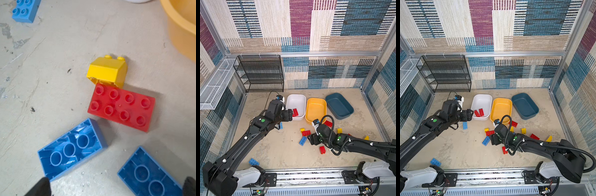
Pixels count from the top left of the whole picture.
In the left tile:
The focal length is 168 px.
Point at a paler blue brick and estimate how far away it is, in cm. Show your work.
Pixel: (72, 148)
Edge pixels: (62, 136), (79, 162)
Size in pixels = √((79 - 62)² + (162 - 136)²) = 31 px
True size ≈ 3.1 cm
Depth = focal length · true size / size in pixels = 168 · 3.1 / 31 = 16.8 cm
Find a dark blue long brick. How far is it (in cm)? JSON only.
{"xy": [154, 189], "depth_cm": 14.3}
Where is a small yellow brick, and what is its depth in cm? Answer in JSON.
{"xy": [106, 72], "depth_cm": 16.5}
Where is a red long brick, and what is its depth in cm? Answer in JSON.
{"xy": [122, 108], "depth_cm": 16.7}
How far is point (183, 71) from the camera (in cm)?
17.8
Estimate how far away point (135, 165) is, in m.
0.152
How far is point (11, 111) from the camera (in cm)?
21.9
